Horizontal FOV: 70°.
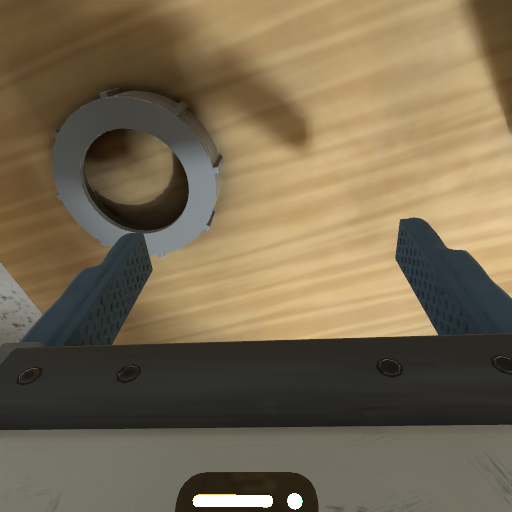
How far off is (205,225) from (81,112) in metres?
0.088

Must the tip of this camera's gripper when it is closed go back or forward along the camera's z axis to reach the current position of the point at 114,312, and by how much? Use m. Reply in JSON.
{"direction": "back", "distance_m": 0.032}

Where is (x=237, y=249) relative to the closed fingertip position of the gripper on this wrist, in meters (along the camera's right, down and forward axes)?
(-0.019, 0.000, 0.096)

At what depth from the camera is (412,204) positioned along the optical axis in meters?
0.238

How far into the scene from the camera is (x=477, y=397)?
0.201ft

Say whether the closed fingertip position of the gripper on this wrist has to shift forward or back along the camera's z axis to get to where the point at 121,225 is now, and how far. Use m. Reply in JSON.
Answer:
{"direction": "forward", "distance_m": 0.064}

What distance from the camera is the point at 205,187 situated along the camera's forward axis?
209 mm

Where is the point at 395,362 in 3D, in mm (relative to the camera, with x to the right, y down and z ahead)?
(26, 20, 69)

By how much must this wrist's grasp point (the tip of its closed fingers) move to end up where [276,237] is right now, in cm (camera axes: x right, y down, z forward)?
(0.8, -0.8, 9.0)

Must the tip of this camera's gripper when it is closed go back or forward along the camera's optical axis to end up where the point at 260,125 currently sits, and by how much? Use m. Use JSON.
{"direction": "forward", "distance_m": 0.053}

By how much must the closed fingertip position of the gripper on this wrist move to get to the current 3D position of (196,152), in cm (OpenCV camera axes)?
(-3.9, -5.2, 3.6)

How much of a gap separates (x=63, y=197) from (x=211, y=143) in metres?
0.093

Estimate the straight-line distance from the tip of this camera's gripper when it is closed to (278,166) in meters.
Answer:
0.083

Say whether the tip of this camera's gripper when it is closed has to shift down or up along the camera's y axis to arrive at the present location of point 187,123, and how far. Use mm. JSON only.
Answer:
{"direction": "up", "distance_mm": 66}

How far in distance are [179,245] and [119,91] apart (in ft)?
0.305

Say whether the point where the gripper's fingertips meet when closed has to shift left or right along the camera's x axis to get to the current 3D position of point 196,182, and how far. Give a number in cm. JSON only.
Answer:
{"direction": "left", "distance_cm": 4.0}

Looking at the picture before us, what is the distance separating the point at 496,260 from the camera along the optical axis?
256 mm

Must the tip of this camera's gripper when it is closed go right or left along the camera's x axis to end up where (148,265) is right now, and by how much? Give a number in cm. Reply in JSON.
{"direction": "left", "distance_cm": 5.5}

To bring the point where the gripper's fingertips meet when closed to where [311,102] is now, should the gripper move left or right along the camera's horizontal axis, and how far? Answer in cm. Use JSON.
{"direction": "right", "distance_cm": 2.6}

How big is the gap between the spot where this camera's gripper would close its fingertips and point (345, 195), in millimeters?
96
